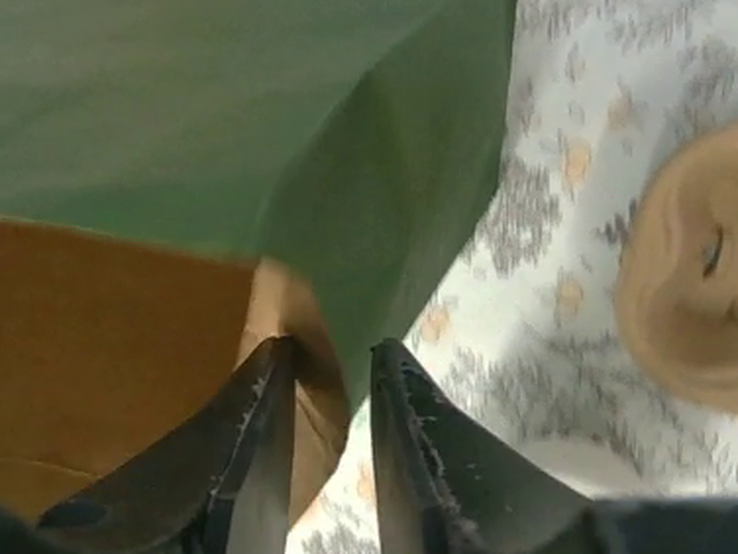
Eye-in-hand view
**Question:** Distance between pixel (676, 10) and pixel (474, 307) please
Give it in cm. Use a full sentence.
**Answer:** From pixel (676, 10) to pixel (474, 307) it is 15.2 centimetres.

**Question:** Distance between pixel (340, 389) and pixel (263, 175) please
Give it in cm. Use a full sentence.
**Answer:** From pixel (340, 389) to pixel (263, 175) it is 4.2 centimetres.

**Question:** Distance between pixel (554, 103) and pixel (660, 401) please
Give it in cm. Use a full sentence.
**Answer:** From pixel (554, 103) to pixel (660, 401) it is 13.6 centimetres.

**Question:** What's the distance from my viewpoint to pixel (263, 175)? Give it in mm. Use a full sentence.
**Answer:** From the viewpoint of this photo, pixel (263, 175) is 149 millimetres away.

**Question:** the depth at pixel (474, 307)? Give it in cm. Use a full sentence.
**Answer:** Pixel (474, 307) has a depth from the camera of 39.1 centimetres.

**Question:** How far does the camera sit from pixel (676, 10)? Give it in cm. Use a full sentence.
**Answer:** The z-distance from the camera to pixel (676, 10) is 35.2 centimetres.

